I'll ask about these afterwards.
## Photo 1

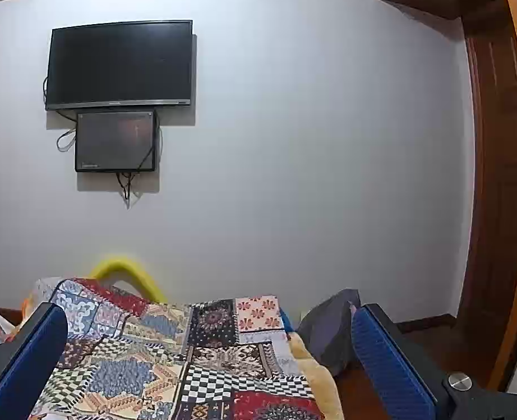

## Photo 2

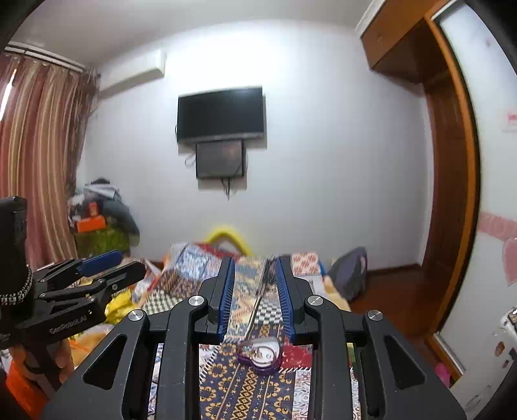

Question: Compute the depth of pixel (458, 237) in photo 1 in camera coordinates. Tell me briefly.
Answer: Approximately 2.00 m.

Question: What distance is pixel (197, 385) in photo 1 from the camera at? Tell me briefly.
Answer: 0.56 m from the camera.

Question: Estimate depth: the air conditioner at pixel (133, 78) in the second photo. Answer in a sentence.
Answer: The camera is 1.37 m from the air conditioner at pixel (133, 78) in the second photo.

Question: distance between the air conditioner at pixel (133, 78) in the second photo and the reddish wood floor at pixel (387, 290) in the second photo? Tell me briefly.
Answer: About 3.16 m apart.

